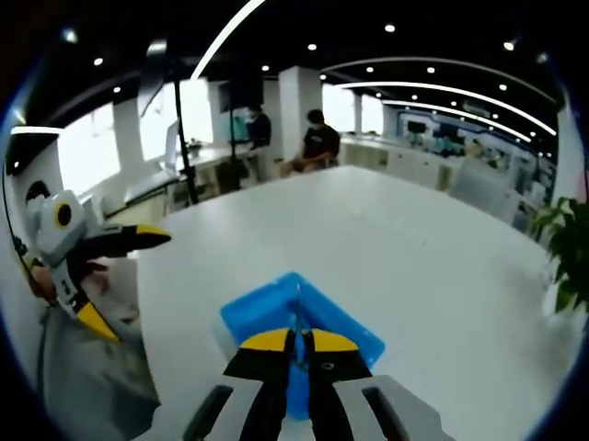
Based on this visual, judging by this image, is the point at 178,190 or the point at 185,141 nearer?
the point at 185,141

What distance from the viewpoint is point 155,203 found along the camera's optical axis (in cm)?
287.5

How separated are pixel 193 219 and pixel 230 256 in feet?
0.90

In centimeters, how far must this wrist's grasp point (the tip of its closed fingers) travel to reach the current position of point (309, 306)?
14.7

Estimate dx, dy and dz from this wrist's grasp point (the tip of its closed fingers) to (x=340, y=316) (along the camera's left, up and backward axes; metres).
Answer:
(-0.048, -0.038, -0.092)

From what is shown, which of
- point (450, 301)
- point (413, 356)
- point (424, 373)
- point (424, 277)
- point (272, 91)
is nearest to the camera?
point (424, 373)

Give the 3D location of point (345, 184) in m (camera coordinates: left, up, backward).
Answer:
(-0.209, 0.217, -0.801)

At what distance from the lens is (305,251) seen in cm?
41.0

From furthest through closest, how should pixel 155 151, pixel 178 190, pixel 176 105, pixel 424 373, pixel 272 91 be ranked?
pixel 272 91 → pixel 155 151 → pixel 178 190 → pixel 176 105 → pixel 424 373

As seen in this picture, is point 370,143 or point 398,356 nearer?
point 398,356

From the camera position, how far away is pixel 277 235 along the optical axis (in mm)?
466

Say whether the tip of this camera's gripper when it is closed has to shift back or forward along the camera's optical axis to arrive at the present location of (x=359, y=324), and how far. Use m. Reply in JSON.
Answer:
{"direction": "forward", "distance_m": 0.069}

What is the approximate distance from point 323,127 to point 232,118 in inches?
42.23

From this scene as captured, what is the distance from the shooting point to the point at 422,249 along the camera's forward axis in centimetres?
39.2

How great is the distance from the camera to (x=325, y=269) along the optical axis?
0.36m

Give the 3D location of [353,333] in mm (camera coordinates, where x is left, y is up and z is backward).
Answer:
(-67, -117, -203)

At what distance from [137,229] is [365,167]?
3347 mm

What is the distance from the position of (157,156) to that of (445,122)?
6631 mm

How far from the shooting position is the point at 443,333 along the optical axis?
209 mm

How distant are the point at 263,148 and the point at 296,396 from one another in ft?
7.55

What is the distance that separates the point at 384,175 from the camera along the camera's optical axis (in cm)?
94.0

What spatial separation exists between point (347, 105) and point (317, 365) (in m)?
5.73

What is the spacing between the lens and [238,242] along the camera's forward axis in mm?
447

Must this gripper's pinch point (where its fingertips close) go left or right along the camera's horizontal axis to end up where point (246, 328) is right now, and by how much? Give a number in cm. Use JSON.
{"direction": "left", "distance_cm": 7.6}

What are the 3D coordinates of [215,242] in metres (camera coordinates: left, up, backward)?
(0.200, -0.019, -0.451)

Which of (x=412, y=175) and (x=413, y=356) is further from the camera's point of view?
(x=412, y=175)

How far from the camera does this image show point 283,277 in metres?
0.27
